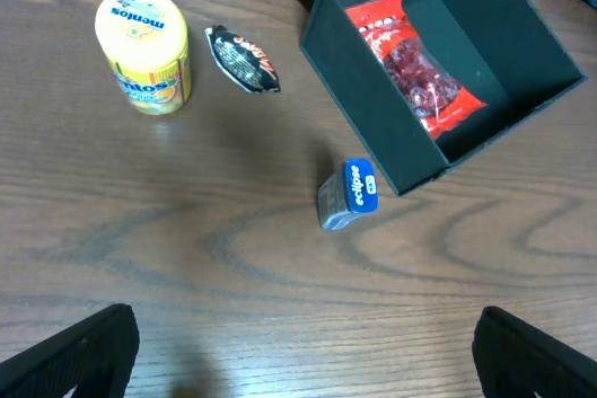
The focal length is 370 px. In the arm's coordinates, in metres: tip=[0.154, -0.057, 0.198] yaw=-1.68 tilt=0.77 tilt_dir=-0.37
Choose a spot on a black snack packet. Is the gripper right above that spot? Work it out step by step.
Black snack packet: at (240, 59)
Spot straight below the gripper: (234, 308)
Error right in the picture ≈ -0.009 m
Error up in the picture ≈ 0.214 m
Picture right, in the arm's axes = (cos(yaw), sin(yaw)) = (cos(-1.68), sin(-1.68)) = (-0.109, -0.994)
Picture up, in the arm's axes = (-sin(yaw), cos(yaw)) = (0.994, -0.109)
Move = error right × picture right + error up × picture up = -0.009 × (-0.109, -0.994) + 0.214 × (0.994, -0.109) = (0.214, -0.014) m
Goal = tip + move = (0.154, -0.057) + (0.214, -0.014) = (0.368, -0.071) m
Length of the move = √(0.214² + (-0.014)²) = 0.214 m
Lined up (within 0.02 m)? 0.214 ≥ 0.02, so no
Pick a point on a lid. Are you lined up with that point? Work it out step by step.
Lid: at (140, 26)
Spot straight below the gripper: (234, 308)
Error right in the picture ≈ -0.078 m
Error up in the picture ≈ 0.172 m
Picture right, in the arm's axes = (cos(yaw), sin(yaw)) = (cos(-1.68), sin(-1.68)) = (-0.109, -0.994)
Picture up, in the arm's axes = (-sin(yaw), cos(yaw)) = (0.994, -0.109)
Move = error right × picture right + error up × picture up = -0.078 × (-0.109, -0.994) + 0.172 × (0.994, -0.109) = (0.179, 0.059) m
Goal = tip + move = (0.154, -0.057) + (0.179, 0.059) = (0.333, 0.002) m
Length of the move = √(0.179² + 0.059²) = 0.188 m
Lined up (within 0.02 m)? 0.188 ≥ 0.02, so no
